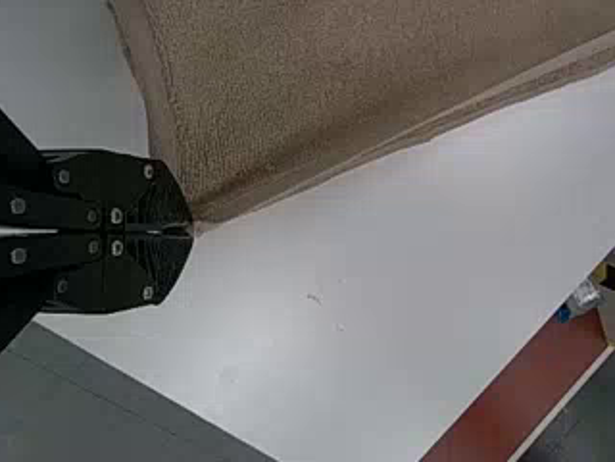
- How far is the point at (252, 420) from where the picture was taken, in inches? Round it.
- 15 inches.
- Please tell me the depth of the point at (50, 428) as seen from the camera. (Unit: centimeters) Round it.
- 118 centimeters.
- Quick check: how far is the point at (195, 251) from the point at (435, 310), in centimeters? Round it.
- 27 centimeters.
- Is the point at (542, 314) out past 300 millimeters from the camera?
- Yes.
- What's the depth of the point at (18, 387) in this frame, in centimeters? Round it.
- 111 centimeters.
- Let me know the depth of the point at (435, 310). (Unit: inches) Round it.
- 17 inches.
